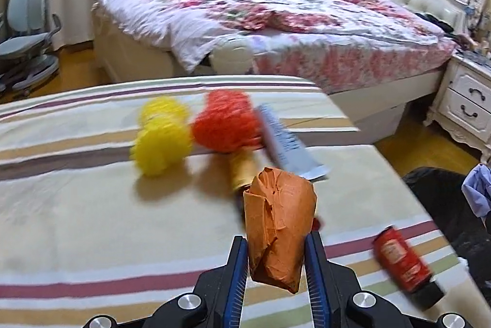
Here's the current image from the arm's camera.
measured depth of the orange wrapper at (281, 201)	13 cm.
